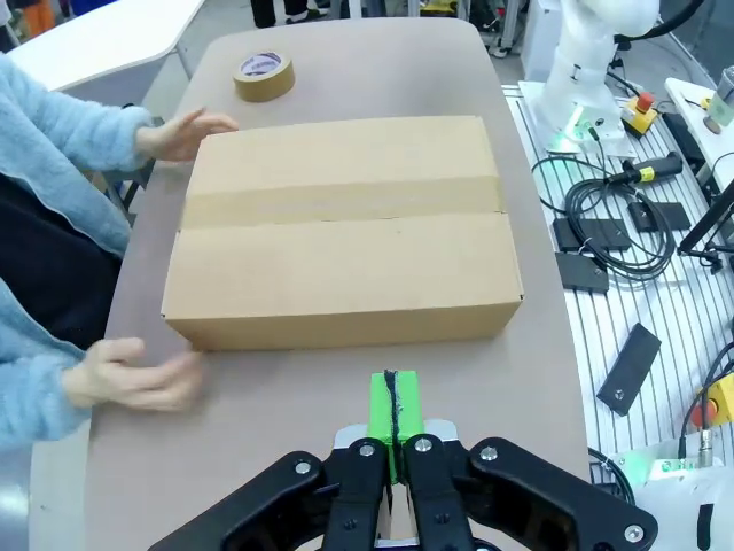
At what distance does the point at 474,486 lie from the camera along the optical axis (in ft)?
0.31

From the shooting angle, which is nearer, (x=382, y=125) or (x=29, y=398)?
(x=29, y=398)

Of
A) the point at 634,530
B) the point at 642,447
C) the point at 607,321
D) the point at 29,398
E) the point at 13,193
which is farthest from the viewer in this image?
the point at 607,321

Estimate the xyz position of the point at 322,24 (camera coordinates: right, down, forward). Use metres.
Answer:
(-0.090, -0.560, 0.790)

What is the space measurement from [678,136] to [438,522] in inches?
57.40

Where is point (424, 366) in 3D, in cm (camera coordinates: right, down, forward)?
(6.7, 9.5, 44.7)

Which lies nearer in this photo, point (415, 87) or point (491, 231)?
point (491, 231)

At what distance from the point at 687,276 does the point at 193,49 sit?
9.682 feet

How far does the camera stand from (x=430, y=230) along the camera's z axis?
405mm

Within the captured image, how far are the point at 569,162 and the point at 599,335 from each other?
14.70 inches

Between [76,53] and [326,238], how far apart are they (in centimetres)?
122.0

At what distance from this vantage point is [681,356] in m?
0.56

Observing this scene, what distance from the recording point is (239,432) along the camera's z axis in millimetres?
423

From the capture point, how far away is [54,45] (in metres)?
1.02

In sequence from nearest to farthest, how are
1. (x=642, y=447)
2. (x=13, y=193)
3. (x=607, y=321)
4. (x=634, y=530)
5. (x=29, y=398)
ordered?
(x=634, y=530) → (x=29, y=398) → (x=13, y=193) → (x=642, y=447) → (x=607, y=321)

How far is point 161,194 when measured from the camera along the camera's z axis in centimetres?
58.6

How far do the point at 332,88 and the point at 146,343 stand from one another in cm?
51.1

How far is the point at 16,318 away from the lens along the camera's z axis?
36.2cm

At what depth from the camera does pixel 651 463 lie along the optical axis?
1.560 ft

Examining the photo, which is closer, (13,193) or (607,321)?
(13,193)

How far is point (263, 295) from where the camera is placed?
38.3cm

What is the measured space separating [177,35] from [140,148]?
60.4cm

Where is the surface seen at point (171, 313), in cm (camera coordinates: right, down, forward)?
(-19.0, 3.3, 37.9)
